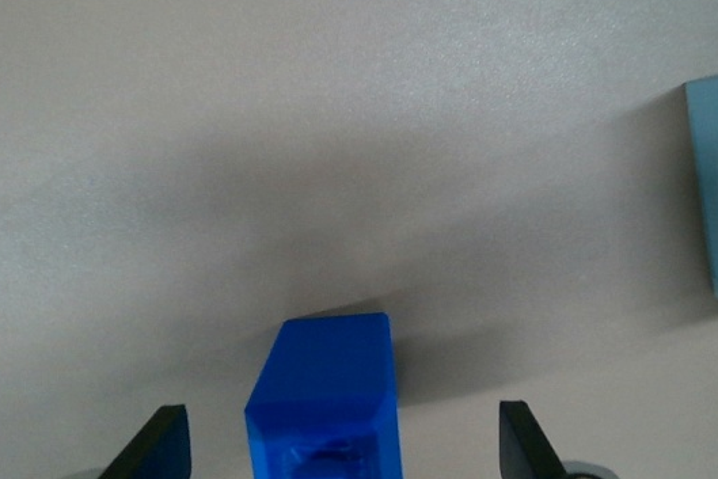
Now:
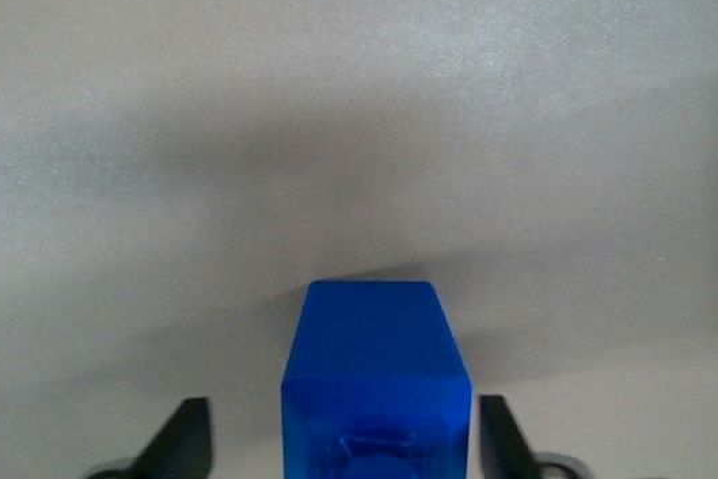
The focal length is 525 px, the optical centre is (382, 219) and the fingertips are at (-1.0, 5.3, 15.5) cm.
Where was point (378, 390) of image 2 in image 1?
[320, 407]
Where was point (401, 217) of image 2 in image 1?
[355, 260]
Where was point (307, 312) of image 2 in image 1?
[276, 347]
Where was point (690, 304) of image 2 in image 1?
[615, 315]
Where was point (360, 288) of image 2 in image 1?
[324, 323]
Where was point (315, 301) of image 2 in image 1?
[284, 338]
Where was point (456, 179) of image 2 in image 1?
[405, 222]
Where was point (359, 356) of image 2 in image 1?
[308, 381]
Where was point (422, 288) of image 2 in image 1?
[376, 319]
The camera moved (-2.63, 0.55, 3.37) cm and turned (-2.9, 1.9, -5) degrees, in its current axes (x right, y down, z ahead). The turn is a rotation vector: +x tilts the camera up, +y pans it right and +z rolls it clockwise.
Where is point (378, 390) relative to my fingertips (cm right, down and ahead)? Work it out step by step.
Same point in image 1: (320, 407)
Lens distortion: small
Without the rotation = (320, 407) rotated by (2.9, -1.9, 5) degrees = (289, 372)
Shift in x = 289 − 378 = -89 px
Pixels from centre = 289 − 382 = -93 px
Depth = (focal length × move right − pixels from centre × move ahead) / shift = (525 × (-2.63) − (-93) × 3.37) / (-89) = (-1380.75 − (-313.41)) / (-89) = -1067.34 / (-89) = 12.0 cm
Right of the camera = (x − centre x) × depth / focal length = (378 − 382) × 12.0 / 525 = -0.1 cm
Down from the camera = (y − centre y) × depth / focal length = (390 − 219) × 12.0 / 525 = 3.9 cm
From the fingertips = (right, down, depth) − fingertips = (-0.1, 3.9, 12.0) − (-1.0, 5.3, 15.5) = (0.9, -1.4, -3.5) cm
Is that point where the fingertips would close? no
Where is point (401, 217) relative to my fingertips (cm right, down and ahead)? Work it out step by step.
Same point in image 1: (355, 260)
Lens distortion: small
Without the rotation = (355, 260) rotated by (2.9, -1.9, 5) degrees = (335, 230)
Shift in x = 335 − 401 = -66 px
Pixels from centre = 335 − 382 = -47 px
Depth = (focal length × move right − pixels from centre × move ahead) / shift = (525 × (-2.63) − (-47) × 3.37) / (-66) = (-1380.75 − (-158.39)) / (-66) = -1222.36 / (-66) = 18.5 cm
Right of the camera = (x − centre x) × depth / focal length = (401 − 382) × 18.5 / 525 = 0.7 cm
Down from the camera = (y − centre y) × depth / focal length = (217 − 219) × 18.5 / 525 = -0.1 cm
From the fingertips = (right, down, depth) − fingertips = (0.7, -0.1, 18.5) − (-1.0, 5.3, 15.5) = (1.7, -5.4, 3.0) cm
Is that point where the fingertips would close? no
